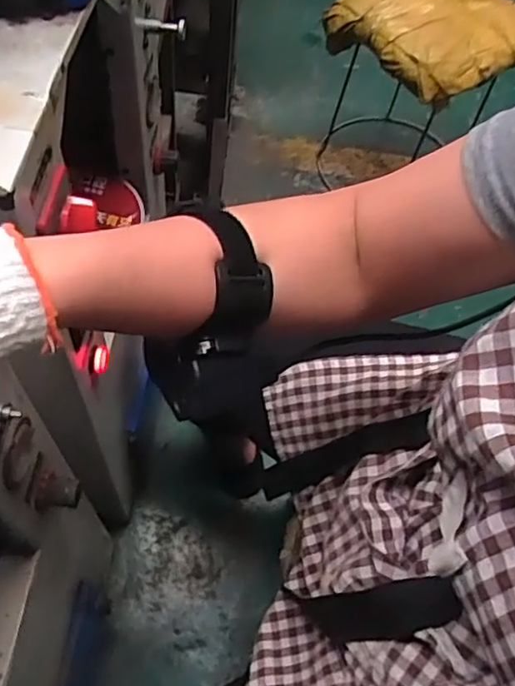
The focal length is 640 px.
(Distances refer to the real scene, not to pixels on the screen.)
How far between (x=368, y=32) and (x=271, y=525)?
0.951m

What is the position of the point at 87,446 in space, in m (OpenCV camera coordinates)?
(-0.294, 0.179, 1.097)

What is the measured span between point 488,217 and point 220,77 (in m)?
1.238

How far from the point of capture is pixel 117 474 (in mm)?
1132

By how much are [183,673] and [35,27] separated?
94.4cm

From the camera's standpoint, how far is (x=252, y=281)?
0.344m

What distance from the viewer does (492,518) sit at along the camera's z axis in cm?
29.8

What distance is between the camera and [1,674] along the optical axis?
1.907 ft

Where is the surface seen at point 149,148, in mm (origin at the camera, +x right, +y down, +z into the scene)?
(-136, -246, 792)

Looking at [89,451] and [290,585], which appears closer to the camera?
[290,585]

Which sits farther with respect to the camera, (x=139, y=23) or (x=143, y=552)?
(x=143, y=552)

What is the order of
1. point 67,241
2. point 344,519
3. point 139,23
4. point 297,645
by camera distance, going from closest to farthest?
point 67,241, point 344,519, point 297,645, point 139,23

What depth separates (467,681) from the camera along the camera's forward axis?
402 mm

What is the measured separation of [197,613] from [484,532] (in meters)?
0.886

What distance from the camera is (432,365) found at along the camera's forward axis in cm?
60.7

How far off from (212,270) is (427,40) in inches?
42.06

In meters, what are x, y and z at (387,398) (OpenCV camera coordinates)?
(0.117, 0.050, 0.592)

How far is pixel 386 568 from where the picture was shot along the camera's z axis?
1.388ft

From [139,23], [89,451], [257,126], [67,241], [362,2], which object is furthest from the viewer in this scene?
[257,126]

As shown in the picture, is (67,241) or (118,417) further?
(118,417)

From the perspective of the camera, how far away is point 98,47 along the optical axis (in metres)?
0.630

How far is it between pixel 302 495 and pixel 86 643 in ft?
1.900

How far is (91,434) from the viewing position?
109.8cm
